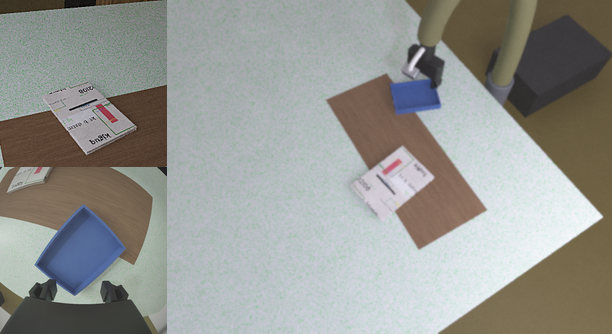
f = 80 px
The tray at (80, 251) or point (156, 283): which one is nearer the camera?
The tray at (80, 251).
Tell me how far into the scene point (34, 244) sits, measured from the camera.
Approx. 145 mm.
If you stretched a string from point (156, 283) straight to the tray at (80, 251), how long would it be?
Approx. 329 mm.
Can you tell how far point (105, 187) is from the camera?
Approx. 127 mm.
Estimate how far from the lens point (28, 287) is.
Approx. 165 mm.
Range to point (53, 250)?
Approx. 146 mm.
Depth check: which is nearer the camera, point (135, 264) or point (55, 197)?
Point (55, 197).
